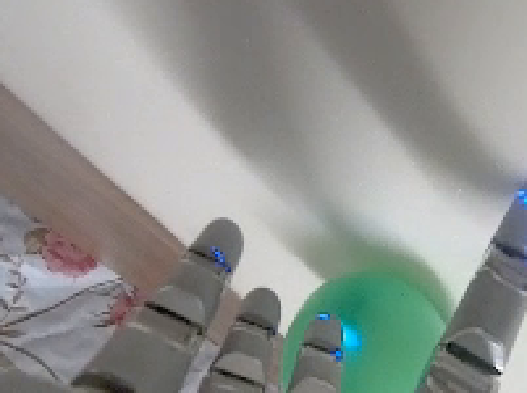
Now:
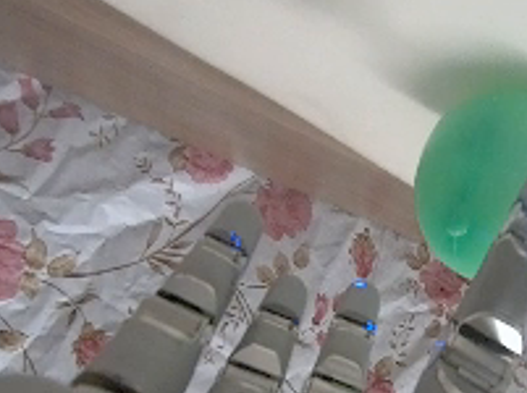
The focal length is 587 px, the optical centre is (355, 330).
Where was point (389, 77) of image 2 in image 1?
[283, 231]
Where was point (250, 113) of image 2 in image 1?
[128, 220]
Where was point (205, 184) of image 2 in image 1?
[60, 275]
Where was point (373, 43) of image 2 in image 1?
[272, 195]
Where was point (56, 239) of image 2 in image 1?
out of view
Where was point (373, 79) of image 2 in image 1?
[264, 228]
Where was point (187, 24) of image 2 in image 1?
[77, 117]
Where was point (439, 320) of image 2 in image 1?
out of view
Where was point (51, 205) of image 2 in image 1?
out of view
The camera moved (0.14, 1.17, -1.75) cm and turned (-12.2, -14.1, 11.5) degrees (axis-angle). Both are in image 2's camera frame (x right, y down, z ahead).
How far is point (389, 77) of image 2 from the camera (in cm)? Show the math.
In image 1: (283, 231)
Lens distortion: small, but non-square pixels can throw off triangulation
Depth by eye ≈ 25.7 cm
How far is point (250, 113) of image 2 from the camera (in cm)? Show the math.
In image 1: (128, 220)
Lens distortion: small, but non-square pixels can throw off triangulation
Depth by eye ≈ 40.5 cm
